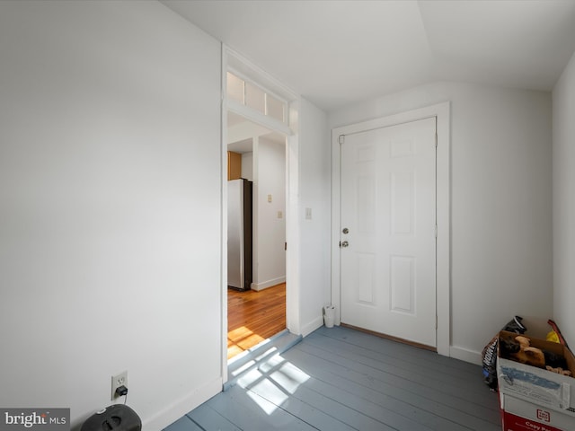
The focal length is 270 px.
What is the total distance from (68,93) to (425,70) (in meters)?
2.44

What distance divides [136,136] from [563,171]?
250 centimetres

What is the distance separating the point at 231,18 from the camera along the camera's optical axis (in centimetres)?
163

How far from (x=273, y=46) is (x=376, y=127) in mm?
1343

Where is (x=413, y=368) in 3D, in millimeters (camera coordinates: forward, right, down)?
(2137, 1015, 1231)

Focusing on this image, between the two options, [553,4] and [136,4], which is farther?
[136,4]

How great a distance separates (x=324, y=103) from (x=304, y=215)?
1245mm

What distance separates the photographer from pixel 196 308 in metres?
1.72

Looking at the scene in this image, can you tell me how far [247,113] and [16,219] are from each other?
1.57m

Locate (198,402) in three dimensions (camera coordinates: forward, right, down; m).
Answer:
(1.70, -0.57, 1.20)

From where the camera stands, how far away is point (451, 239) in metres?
2.33

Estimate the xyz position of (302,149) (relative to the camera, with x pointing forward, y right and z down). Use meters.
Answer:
(2.73, 0.15, -0.68)

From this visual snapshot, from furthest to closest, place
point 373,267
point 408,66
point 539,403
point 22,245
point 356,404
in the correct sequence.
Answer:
point 373,267
point 408,66
point 356,404
point 539,403
point 22,245

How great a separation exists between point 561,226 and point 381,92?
5.86 feet

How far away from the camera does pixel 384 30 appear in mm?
1720

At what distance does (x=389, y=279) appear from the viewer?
267 cm

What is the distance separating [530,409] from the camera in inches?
50.8

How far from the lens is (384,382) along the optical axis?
1.96 metres

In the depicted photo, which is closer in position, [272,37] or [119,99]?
[119,99]

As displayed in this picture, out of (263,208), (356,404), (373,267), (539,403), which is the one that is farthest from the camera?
(263,208)

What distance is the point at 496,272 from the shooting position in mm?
2131

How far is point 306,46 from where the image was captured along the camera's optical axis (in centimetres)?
190

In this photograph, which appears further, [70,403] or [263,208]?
[263,208]
